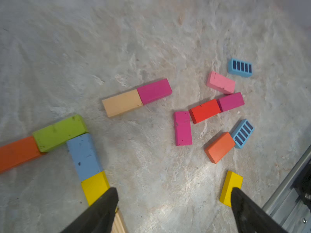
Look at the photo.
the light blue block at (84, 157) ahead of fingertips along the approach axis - 89 millimetres.
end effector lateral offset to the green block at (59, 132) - 171 millimetres to the left.
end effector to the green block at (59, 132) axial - 103 millimetres.
